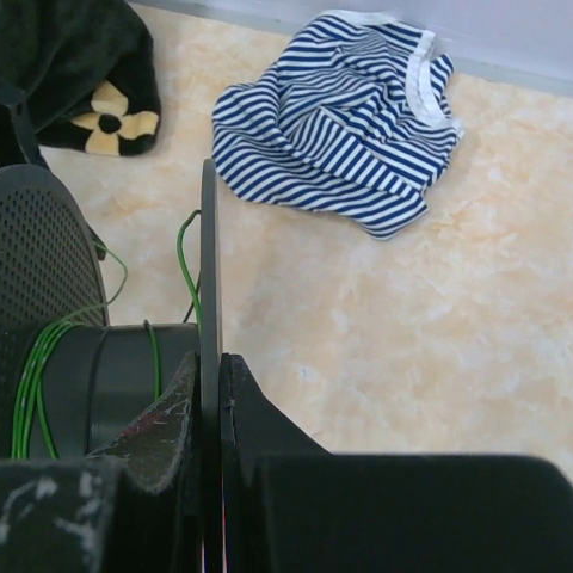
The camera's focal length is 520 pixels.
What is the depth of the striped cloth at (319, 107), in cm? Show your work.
True size ≈ 21.6 cm
Edges: (239, 84), (453, 148)
Apparent size = √((453 - 239)² + (148 - 84)²) = 223 px
Distance from the camera = focal length × true size / apparent size = 520 × 21.6 / 223 = 50.4 cm
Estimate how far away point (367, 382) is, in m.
0.450
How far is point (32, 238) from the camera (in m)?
0.173
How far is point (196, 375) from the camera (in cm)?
12.1
